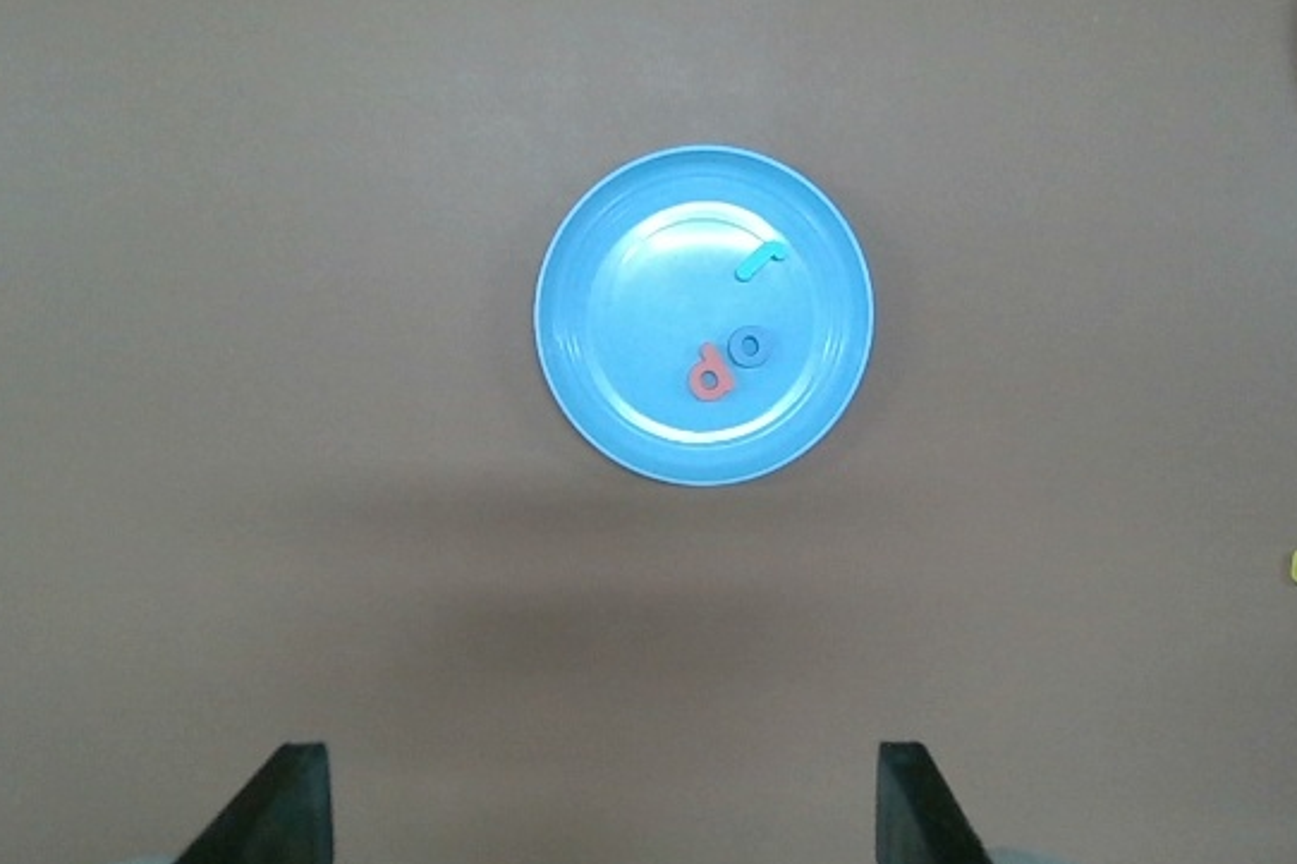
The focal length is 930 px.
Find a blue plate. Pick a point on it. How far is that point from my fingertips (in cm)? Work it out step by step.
Where the fingertips would meet: pixel (607, 763), depth ≈ 16.4 cm
Blue plate: pixel (702, 293), depth ≈ 55.9 cm
Forward = object depth - fingertip depth = 55.9 - 16.4 = 39.5 cm
Right of the fingertips ≈ 3.2 cm
Down from the fingertips ≈ -13.4 cm
Straight-line distance = sqrt(forward^2 + right^2 + down^2) = sqrt(39.5^2 + 3.2^2 + (-13.4)^2) = 41.8 cm
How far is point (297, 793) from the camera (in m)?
0.14
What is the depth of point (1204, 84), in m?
0.56
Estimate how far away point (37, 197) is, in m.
0.54
